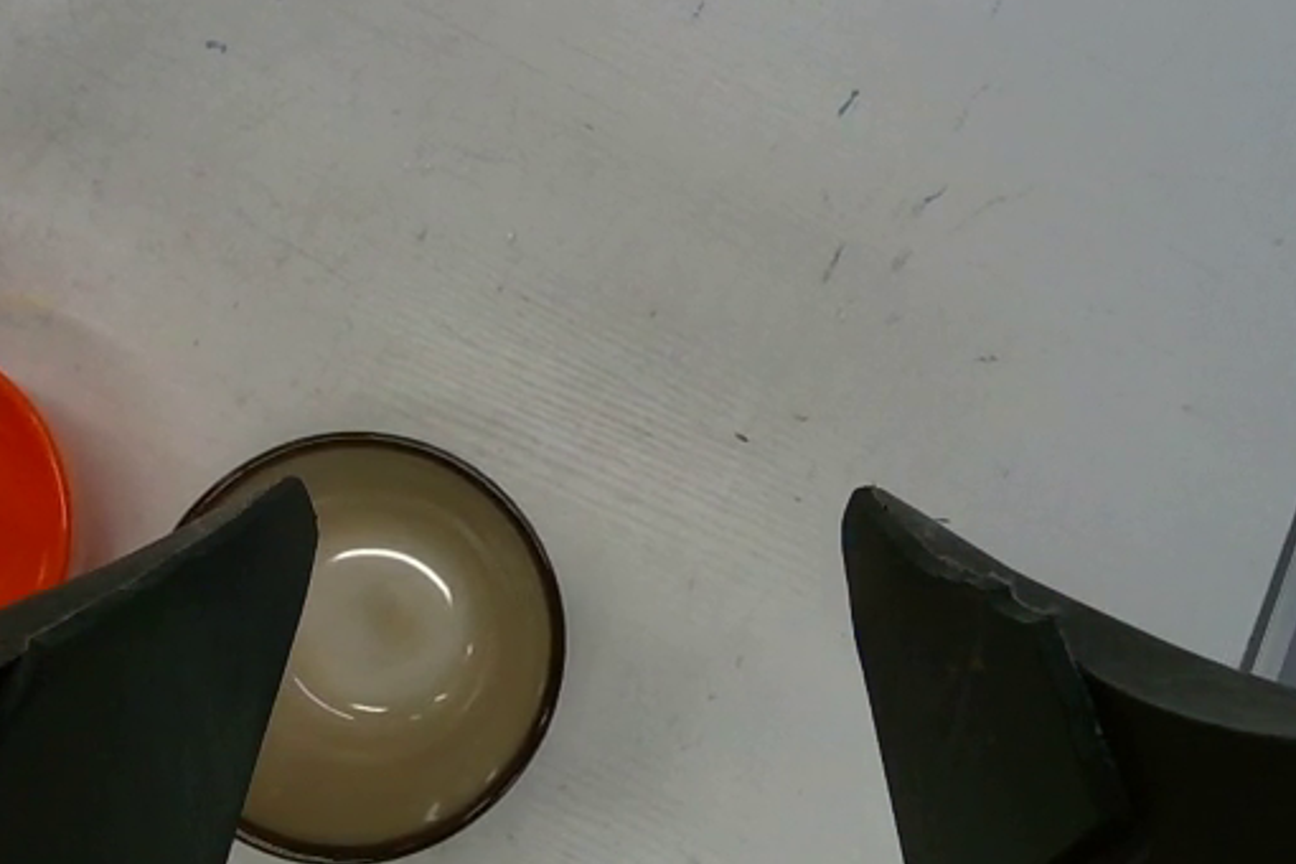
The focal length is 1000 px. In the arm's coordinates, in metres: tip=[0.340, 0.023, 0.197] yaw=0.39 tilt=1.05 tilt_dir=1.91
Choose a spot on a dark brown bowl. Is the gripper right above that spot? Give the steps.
Dark brown bowl: at (402, 641)
Going straight down, the gripper lands at: (549, 539)
Gap right in the picture ≈ -0.045 m
Gap up in the picture ≈ -0.032 m
Picture right, in the arm's axes = (cos(yaw), sin(yaw)) = (cos(0.39), sin(0.39)) = (0.925, 0.380)
Picture up, in the arm's axes = (-sin(yaw), cos(yaw)) = (-0.380, 0.925)
Move = gap right * picture right + gap up * picture up = -0.045 * (0.925, 0.380) + (-0.032) * (-0.380, 0.925) = (-0.029, -0.047) m
New position = tip + move = (0.340, 0.023) + (-0.029, -0.047) = (0.311, -0.024) m
Length of the move = sqrt((-0.029)^2 + (-0.047)^2) = 0.055 m
Lined up (within 0.02 m)? 0.055 >= 0.02, so no
